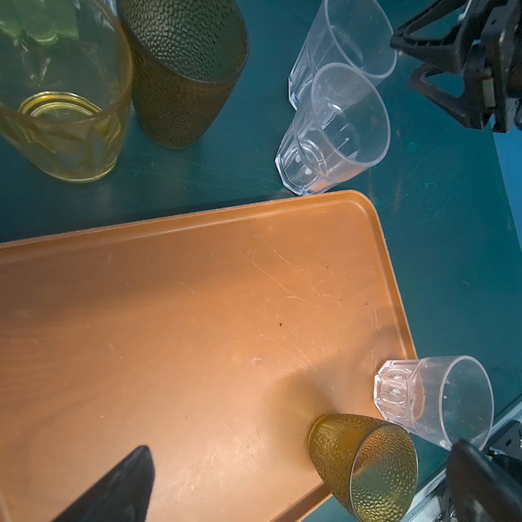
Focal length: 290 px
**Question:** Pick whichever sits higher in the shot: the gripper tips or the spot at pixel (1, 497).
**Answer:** The gripper tips

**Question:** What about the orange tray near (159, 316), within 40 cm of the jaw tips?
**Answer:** Yes

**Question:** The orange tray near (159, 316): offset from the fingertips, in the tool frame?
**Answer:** 11.0 cm left / 3.7 cm down / 13.9 cm forward

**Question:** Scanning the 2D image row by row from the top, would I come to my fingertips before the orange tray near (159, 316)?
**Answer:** No

